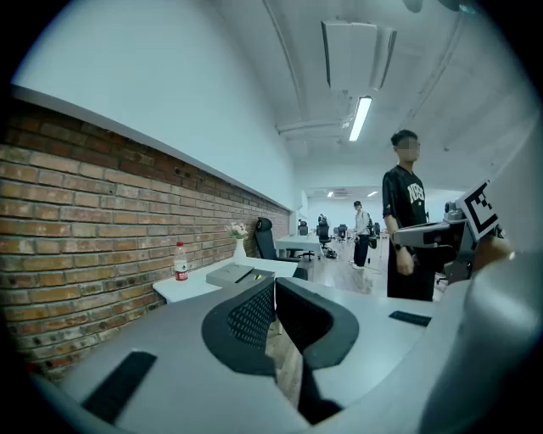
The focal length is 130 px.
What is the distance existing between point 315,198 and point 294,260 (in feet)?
16.269

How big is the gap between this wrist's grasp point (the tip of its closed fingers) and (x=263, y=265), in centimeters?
88.1

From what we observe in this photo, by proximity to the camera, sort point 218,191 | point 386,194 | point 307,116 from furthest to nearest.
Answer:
point 307,116, point 218,191, point 386,194

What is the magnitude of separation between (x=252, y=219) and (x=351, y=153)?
132.86 inches

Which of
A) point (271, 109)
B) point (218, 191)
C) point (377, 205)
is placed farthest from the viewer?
point (377, 205)

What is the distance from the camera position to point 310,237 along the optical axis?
2640 mm

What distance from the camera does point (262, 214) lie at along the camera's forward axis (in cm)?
178.1

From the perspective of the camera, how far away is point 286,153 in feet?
8.804

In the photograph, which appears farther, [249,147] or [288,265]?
[249,147]

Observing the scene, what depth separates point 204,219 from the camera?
831mm

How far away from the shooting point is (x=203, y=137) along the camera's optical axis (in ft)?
2.076

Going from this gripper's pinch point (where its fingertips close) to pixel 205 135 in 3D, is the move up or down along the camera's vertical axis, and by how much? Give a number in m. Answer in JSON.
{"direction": "up", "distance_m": 0.547}

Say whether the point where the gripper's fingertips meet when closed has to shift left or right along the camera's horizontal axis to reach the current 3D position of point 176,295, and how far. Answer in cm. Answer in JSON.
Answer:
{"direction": "left", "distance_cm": 42.2}

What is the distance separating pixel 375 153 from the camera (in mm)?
2795

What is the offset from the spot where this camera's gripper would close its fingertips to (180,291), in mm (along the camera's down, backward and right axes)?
(288, -351, -427)

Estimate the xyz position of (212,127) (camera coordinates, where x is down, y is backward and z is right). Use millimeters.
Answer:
(-578, -690, -388)

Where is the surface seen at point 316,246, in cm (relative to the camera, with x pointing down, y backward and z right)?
(47.8, -195.8, 71.1)

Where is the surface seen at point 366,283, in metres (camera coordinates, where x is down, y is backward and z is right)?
(1.190, -1.816, 1.655)

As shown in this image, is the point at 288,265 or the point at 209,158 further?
the point at 288,265

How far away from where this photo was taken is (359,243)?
2618 mm

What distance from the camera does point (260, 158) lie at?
55.72 inches

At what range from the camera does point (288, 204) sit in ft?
9.186

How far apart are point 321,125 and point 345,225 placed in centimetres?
456.7

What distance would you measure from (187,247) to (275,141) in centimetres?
197.9

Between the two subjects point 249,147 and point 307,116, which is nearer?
point 249,147

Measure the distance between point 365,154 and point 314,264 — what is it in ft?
10.802

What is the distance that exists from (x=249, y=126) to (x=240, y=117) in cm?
15.9
